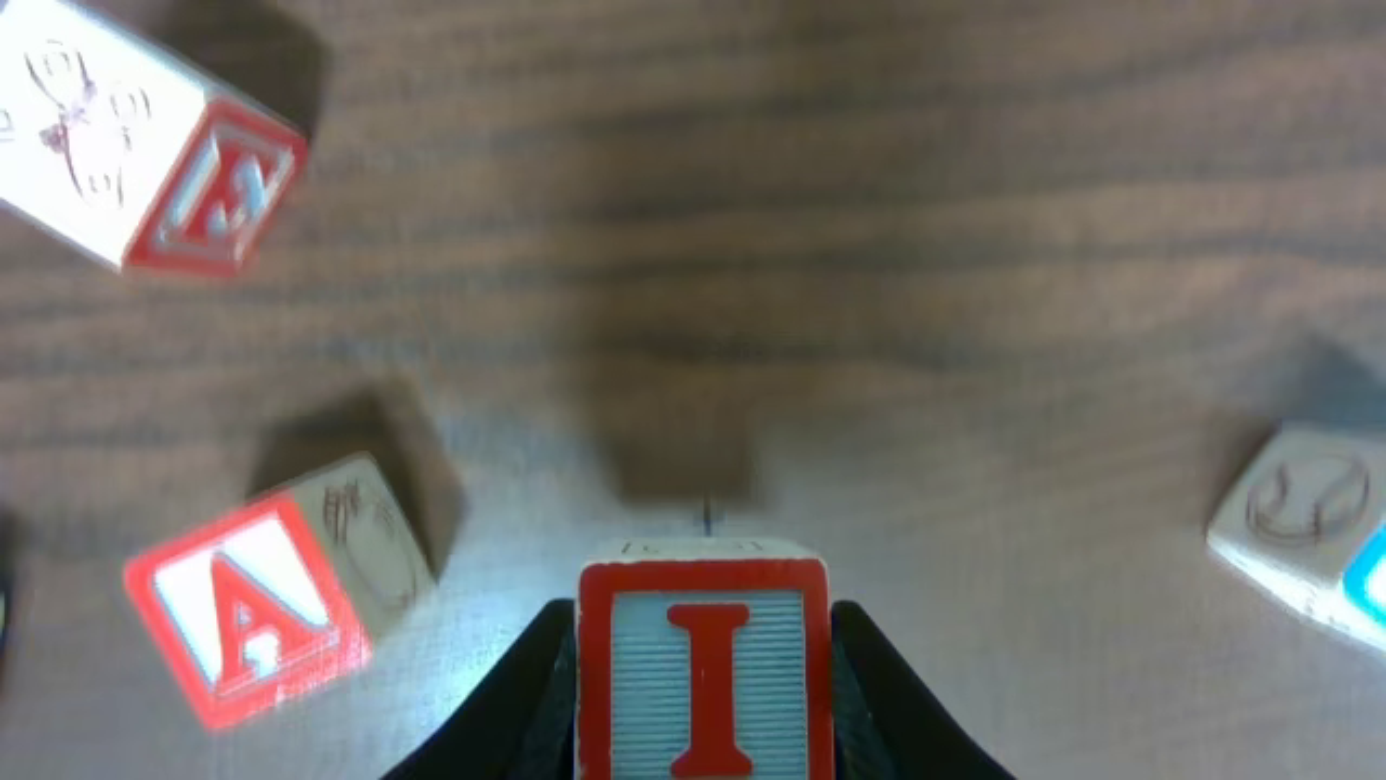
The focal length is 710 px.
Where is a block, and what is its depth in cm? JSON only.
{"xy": [271, 596], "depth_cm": 10.8}
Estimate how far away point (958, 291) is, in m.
0.138
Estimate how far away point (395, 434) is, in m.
0.136
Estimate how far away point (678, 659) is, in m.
0.080
